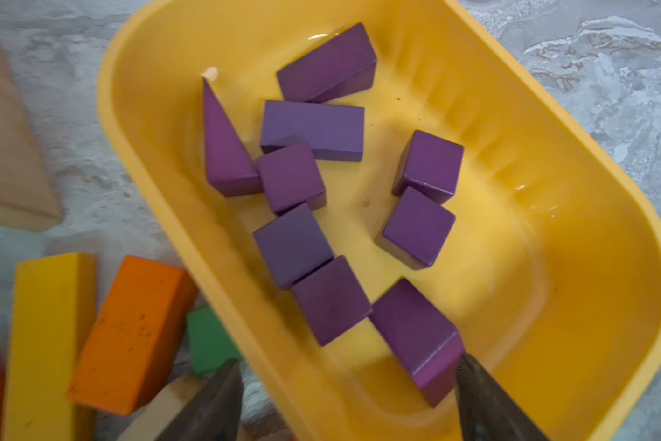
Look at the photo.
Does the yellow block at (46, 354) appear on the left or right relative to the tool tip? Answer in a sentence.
The lateral correction needed for the yellow block at (46, 354) is to the left.
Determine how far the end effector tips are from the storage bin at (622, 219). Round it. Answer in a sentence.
The storage bin is located 14 cm from the end effector's fingertips.
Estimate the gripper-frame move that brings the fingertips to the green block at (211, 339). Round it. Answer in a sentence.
Measured from the fingertips in the tool frame, the green block at (211, 339) lies 7 cm to the left, 4 cm down and 5 cm forward.
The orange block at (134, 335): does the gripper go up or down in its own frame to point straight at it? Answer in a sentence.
For pointing at the orange block at (134, 335), the required vertical shift in the gripper frame is down.
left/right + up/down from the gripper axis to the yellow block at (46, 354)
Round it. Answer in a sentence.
The in-plane displacement from the gripper axis to the yellow block at (46, 354) amounts to 14 cm to the left and 4 cm down.
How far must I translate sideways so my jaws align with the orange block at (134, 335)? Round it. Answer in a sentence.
The sideways correction needed to align the end effector with the orange block at (134, 335) is 10 cm to the left.
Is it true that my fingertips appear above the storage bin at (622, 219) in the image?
No.
